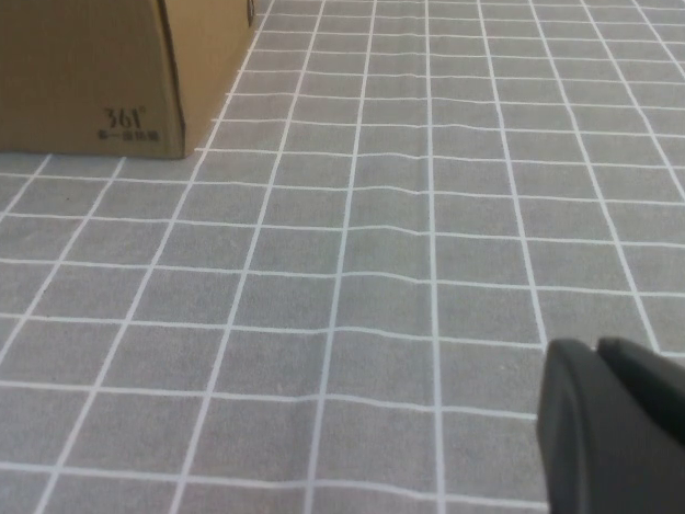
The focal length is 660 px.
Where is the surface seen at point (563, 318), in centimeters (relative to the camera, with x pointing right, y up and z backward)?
(10.4, -2.9, -31.3)

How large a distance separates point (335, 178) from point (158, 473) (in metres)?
0.212

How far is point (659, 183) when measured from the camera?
15.75 inches

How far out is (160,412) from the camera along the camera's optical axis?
0.270 meters

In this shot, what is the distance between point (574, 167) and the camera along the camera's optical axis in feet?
1.356

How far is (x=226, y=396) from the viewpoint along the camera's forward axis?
0.276 metres

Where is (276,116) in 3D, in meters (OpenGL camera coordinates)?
(-0.046, 0.098, -0.460)

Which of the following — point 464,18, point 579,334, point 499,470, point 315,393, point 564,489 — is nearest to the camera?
point 564,489

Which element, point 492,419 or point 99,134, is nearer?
point 492,419

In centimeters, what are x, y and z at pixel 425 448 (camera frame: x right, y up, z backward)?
(3.2, -7.5, -25.7)

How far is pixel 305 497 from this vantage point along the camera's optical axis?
242mm

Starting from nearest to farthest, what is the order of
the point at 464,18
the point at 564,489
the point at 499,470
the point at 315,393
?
the point at 564,489 < the point at 499,470 < the point at 315,393 < the point at 464,18

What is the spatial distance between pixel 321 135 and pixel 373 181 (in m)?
0.063

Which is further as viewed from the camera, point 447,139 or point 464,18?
point 464,18

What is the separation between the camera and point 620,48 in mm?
548

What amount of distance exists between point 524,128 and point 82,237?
289 mm

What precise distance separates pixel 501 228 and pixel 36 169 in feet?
0.924

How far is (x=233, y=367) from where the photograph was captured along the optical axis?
0.945ft

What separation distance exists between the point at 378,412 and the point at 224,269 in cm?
11.6

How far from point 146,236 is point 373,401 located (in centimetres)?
16.2

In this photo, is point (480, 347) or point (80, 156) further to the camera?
point (80, 156)

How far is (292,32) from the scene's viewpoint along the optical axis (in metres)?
0.574

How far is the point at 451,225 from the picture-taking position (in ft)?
1.207
